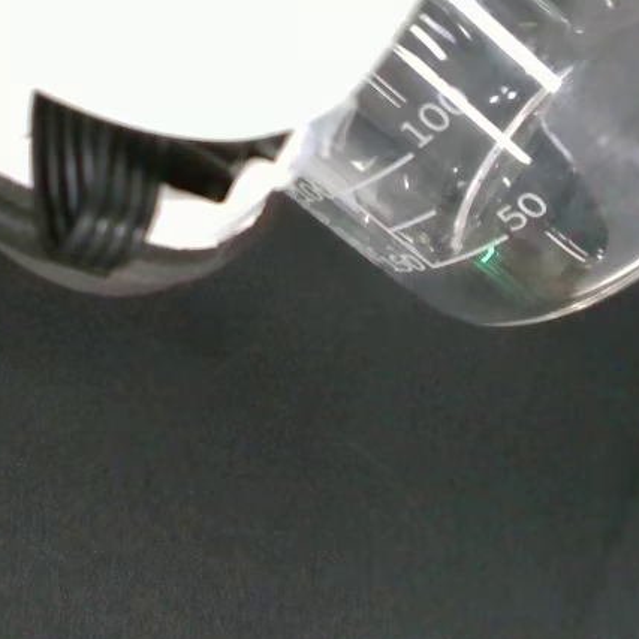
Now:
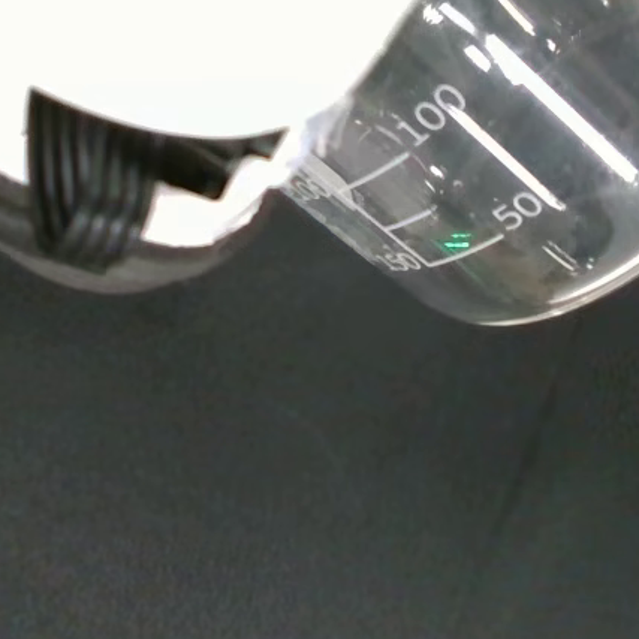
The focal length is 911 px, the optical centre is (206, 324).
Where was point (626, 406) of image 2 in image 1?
out of view
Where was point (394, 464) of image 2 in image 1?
[474, 498]
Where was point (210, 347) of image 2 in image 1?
[258, 376]
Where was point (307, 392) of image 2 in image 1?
[370, 421]
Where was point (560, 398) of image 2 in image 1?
out of view
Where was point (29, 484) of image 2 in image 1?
[71, 525]
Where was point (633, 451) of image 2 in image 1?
out of view
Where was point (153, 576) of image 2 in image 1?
[210, 625]
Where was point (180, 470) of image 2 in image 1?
[233, 508]
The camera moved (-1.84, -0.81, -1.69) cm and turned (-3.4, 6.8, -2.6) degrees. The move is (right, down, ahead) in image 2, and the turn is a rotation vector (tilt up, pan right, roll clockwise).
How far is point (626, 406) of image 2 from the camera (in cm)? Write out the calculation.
Same point in image 1: out of view, so can't triangulate
Depth by eye: about 37.2 cm
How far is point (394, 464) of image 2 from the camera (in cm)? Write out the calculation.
Same point in image 1: (474, 498)
Lens distortion: small
With the camera's turn undone = (474, 498) rotated by (3.4, -6.8, 2.6) degrees = (351, 448)
Shift in x = 351 - 394 = -43 px
Pixels from centre = 351 - 206 = 145 px
Depth = (focal length * move right - pixels from centre * move ahead) / shift = (911 * (-1.84) - 145 * (-1.69)) / (-43) = (-1676.24 - (-245.05)) / (-43) = -1431.19 / (-43) = 33.3 cm
